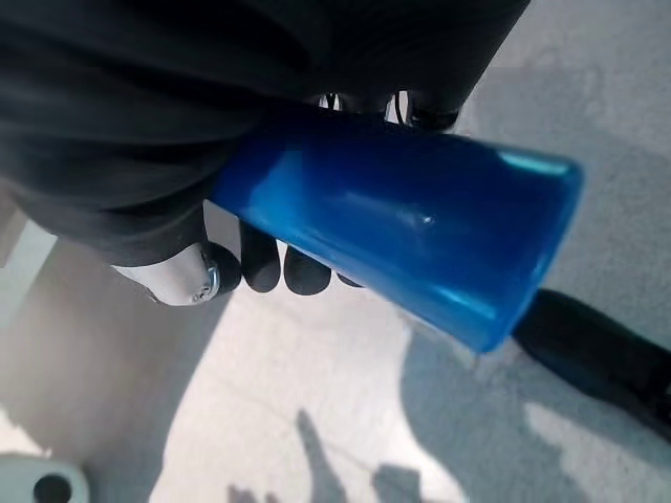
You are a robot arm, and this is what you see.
The camera sees the spot at pixel column 287, row 452 at a depth of 0.367 metres.
The spot at pixel column 87, row 456 lies at roughly 0.434 metres from the camera.
When the spot at pixel column 509, row 99 and the spot at pixel column 220, row 285 are compared by camera distance, the farther is the spot at pixel column 509, row 99.
The distance from the camera to the spot at pixel column 407, row 269 is 0.069 metres.
